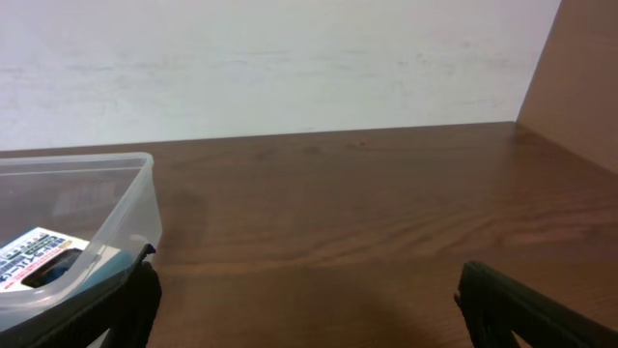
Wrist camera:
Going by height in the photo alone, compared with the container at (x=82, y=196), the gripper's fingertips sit lower.
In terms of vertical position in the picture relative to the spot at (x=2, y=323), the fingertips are further up.
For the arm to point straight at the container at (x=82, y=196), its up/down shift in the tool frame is 4 in down.
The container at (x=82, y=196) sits 15 in from the gripper's fingertips.
